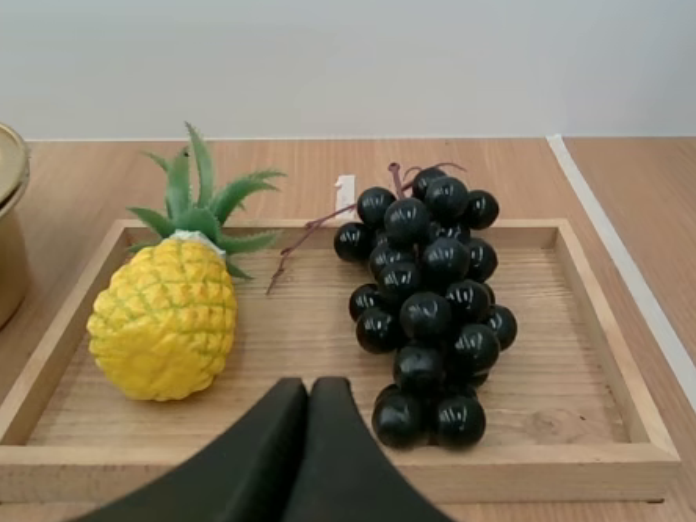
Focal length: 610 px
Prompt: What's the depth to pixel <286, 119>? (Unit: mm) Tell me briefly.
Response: The depth of pixel <286, 119> is 476 mm.

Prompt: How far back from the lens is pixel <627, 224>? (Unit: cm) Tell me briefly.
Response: Measured from the camera, pixel <627, 224> is 37.7 cm away.

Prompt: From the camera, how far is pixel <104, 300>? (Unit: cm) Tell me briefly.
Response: Pixel <104, 300> is at a depth of 24.7 cm.

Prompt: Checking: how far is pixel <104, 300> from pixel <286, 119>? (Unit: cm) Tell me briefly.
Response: Pixel <104, 300> and pixel <286, 119> are 26.5 cm apart.

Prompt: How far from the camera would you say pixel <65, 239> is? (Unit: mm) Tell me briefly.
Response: Pixel <65, 239> lies at roughly 385 mm from the camera.

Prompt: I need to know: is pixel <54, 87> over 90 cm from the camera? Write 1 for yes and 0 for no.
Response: 0

